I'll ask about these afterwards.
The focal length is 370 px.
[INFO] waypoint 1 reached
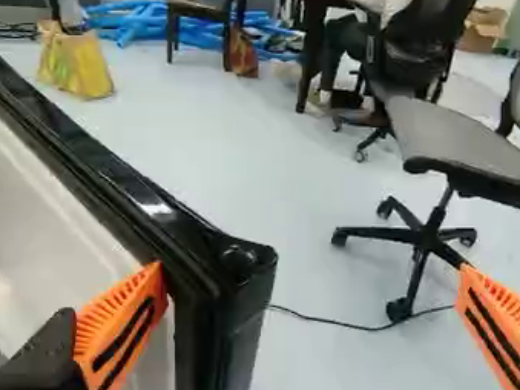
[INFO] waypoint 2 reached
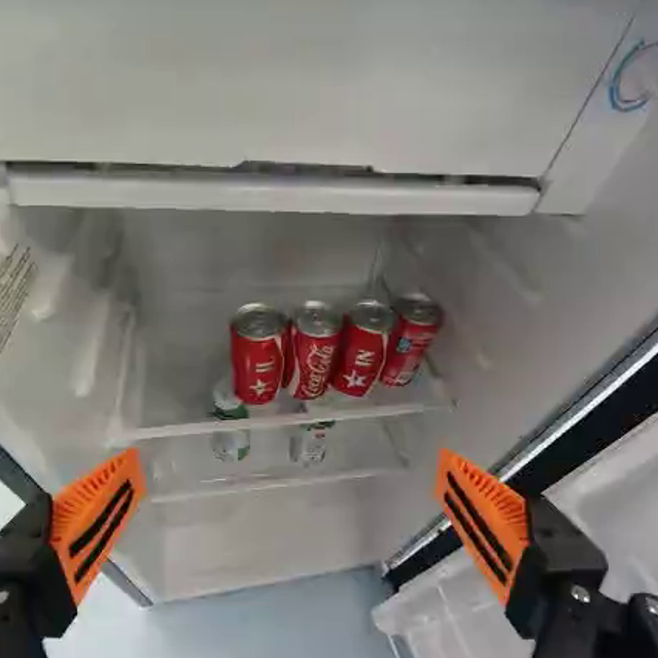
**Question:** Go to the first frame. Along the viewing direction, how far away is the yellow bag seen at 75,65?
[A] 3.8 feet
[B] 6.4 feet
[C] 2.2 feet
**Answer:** B

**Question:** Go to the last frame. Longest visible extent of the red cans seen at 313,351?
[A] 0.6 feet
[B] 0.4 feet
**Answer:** B

